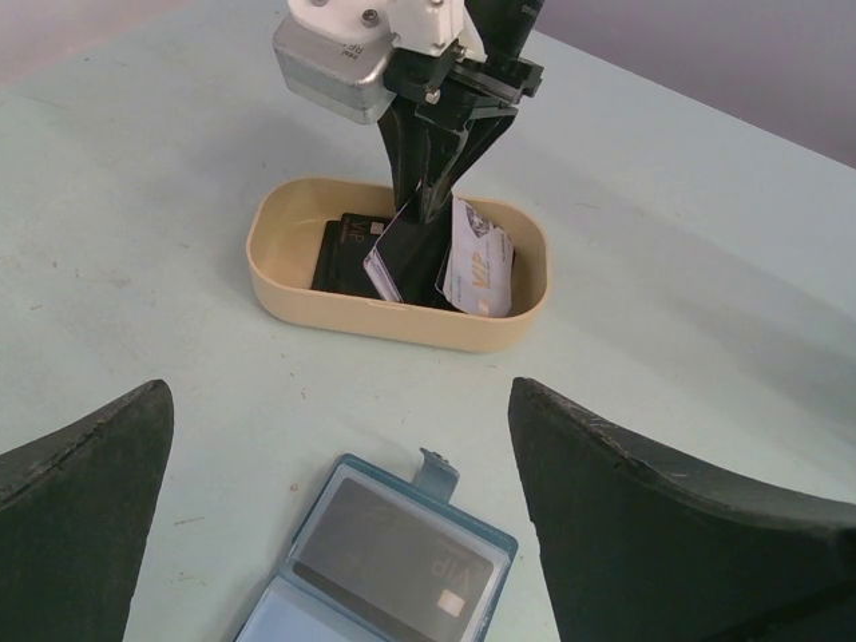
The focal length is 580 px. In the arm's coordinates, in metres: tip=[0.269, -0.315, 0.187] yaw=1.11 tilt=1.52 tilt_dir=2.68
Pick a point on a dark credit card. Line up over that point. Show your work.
Dark credit card: at (380, 561)
Going straight down, the gripper lands at: (332, 562)
Offset right in the picture ≈ 0.023 m
Offset up in the picture ≈ 0.000 m
Picture right, in the arm's axes = (cos(yaw), sin(yaw)) = (cos(1.11), sin(1.11)) = (0.445, 0.896)
Picture up, in the arm's axes = (-sin(yaw), cos(yaw)) = (-0.896, 0.445)
Move = offset right × picture right + offset up × picture up = 0.023 × (0.445, 0.896) + 0.000 × (-0.896, 0.445) = (0.010, 0.021) m
New position = tip + move = (0.269, -0.315) + (0.010, 0.021) = (0.279, -0.294) m
Length of the move = √(0.010² + 0.021²) = 0.023 m
Lined up to begin with (within 0.02 m)? 0.023 ≥ 0.02, so no
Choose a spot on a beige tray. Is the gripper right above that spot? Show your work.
Beige tray: at (309, 201)
Going straight down, the gripper lands at: (332, 562)
Offset right in the picture ≈ -0.019 m
Offset up in the picture ≈ 0.240 m
Picture right, in the arm's axes = (cos(yaw), sin(yaw)) = (cos(1.11), sin(1.11)) = (0.445, 0.896)
Picture up, in the arm's axes = (-sin(yaw), cos(yaw)) = (-0.896, 0.445)
Move = offset right × picture right + offset up × picture up = -0.019 × (0.445, 0.896) + 0.240 × (-0.896, 0.445) = (-0.223, 0.090) m
New position = tip + move = (0.269, -0.315) + (-0.223, 0.090) = (0.046, -0.225) m
Length of the move = √((-0.223)² + 0.090²) = 0.240 m
Lined up (within 0.02 m)? 0.240 ≥ 0.02, so no
